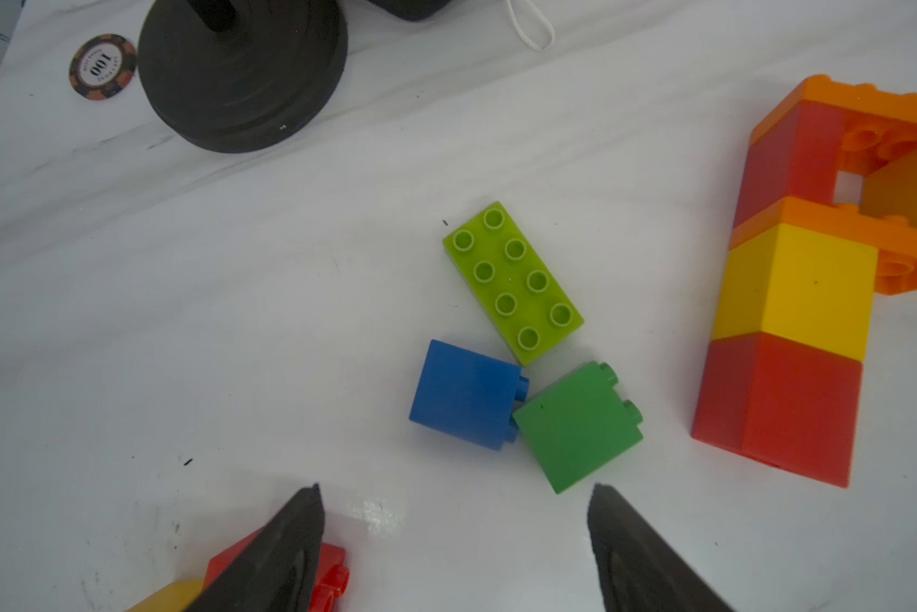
The blue brick seen at (471, 387) has a width of 38 mm.
The camera's distance to the orange lego brick seen at (862, 99) comes out to 137 mm.
To fit around the small green brick seen at (577, 424), the fingers should spread 38 mm.
Relative to the camera, the small green brick seen at (577, 424) sits at a depth of 140 mm.
